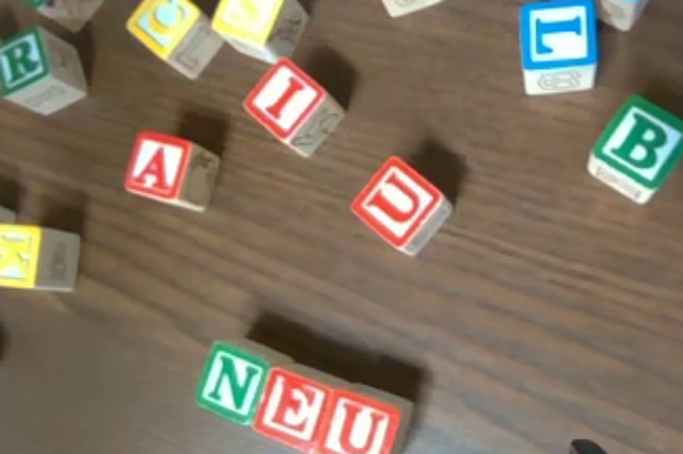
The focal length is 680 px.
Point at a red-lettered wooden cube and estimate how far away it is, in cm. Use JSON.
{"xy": [402, 207], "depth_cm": 29.0}
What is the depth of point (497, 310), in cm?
30.6
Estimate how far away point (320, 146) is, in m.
0.333
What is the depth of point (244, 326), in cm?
33.3
